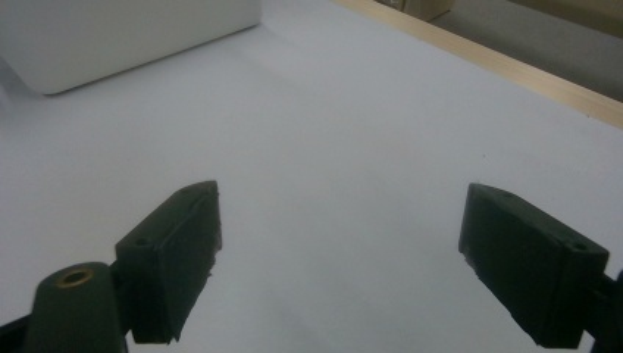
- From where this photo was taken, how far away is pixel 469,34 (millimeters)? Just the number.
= 1722
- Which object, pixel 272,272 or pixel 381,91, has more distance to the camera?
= pixel 381,91
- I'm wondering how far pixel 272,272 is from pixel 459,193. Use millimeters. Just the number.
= 145
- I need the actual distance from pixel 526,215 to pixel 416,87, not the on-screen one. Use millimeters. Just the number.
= 262
